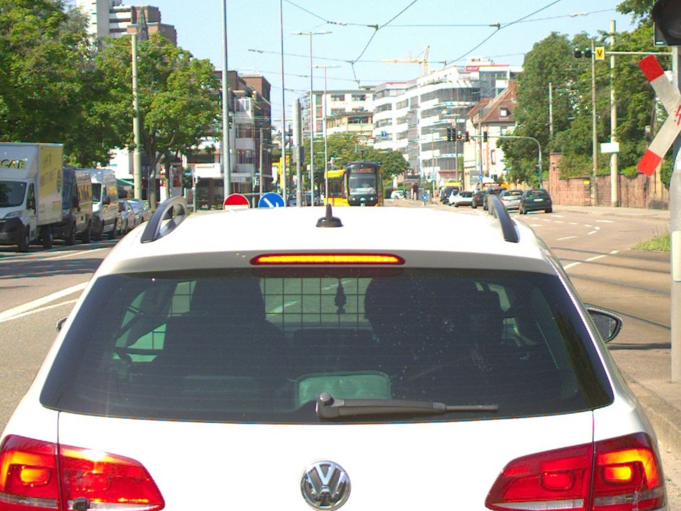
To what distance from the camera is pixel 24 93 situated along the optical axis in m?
65.1

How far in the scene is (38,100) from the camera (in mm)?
74053

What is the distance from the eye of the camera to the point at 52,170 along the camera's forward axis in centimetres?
5929

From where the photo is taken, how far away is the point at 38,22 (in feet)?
216

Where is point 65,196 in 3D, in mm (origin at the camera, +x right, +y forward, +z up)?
(-8236, 61151, 1759)

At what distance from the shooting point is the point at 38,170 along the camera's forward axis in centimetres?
5896

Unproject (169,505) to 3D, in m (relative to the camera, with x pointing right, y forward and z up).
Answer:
(-0.40, 4.76, -0.58)

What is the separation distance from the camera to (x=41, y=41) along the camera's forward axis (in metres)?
64.1

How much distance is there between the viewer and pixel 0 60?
209 ft

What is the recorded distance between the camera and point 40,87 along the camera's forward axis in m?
65.0

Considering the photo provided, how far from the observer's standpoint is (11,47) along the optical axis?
64.2 metres
